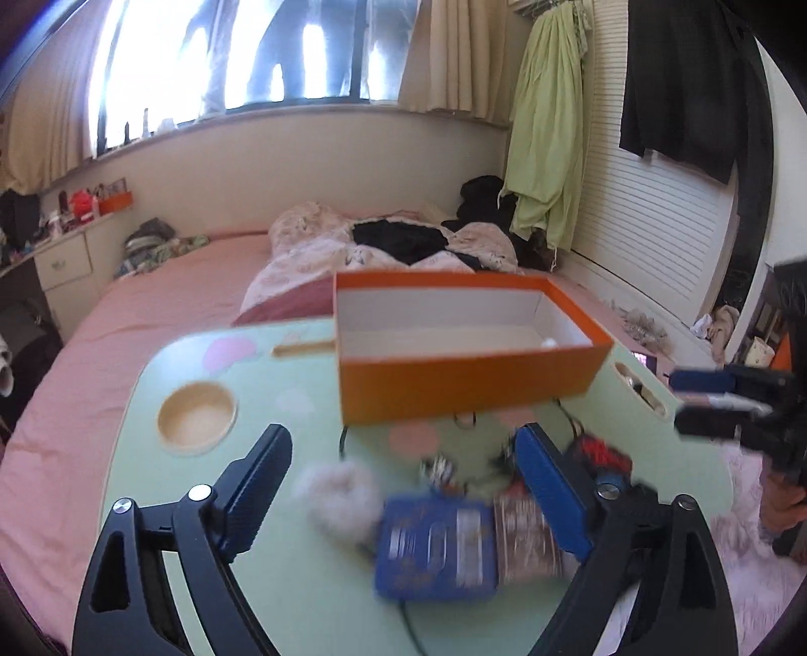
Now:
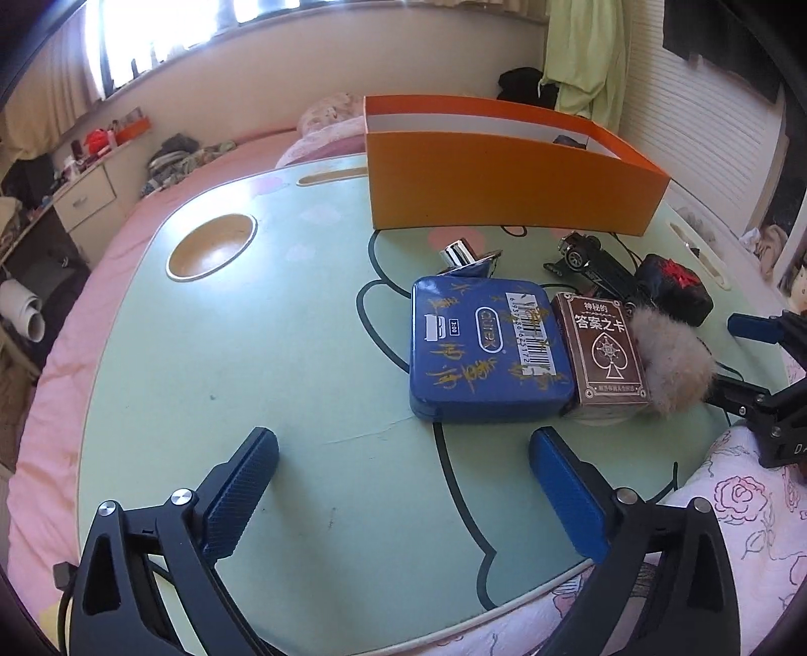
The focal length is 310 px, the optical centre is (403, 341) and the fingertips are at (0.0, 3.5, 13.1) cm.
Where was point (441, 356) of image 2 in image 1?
[398, 571]
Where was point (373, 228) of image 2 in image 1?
[342, 424]
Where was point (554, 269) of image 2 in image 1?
[496, 464]
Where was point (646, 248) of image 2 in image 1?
[586, 407]
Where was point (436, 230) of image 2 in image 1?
[397, 427]
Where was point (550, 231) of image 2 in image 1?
[497, 416]
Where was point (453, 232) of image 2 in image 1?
[411, 429]
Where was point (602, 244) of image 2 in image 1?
[544, 429]
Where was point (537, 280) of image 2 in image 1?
[479, 478]
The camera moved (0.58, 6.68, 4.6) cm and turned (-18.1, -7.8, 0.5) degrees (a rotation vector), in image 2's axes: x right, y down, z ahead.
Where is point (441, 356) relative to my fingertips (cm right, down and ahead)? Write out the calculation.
Same point in image 1: (398, 571)
Lens distortion: too large to triangulate
Depth by eye ≈ 11.4 cm
Right of the camera = (x - centre x) · depth / focal length = (441 - 403) · 11.4 / 310 = 1.4 cm
Down from the camera = (y - centre y) · depth / focal length = (356 - 341) · 11.4 / 310 = 0.6 cm
From the fingertips = (right, down, depth) - fingertips = (1.4, 0.6, 11.4) - (0.0, 3.5, 13.1) = (1.4, -2.9, -1.7) cm
Between the fingers? no
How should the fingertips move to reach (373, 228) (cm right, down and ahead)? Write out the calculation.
Same point in image 1: (342, 424)
Lens distortion: too large to triangulate
Depth by eye ≈ 20.1 cm
Right of the camera ≈ -2.1 cm
Down from the camera ≈ -7.7 cm
From the fingertips = (right, down, depth) - fingertips = (-2.1, -7.7, 20.1) - (0.0, 3.5, 13.1) = (-2.1, -11.2, 7.0) cm
Between the fingers? no
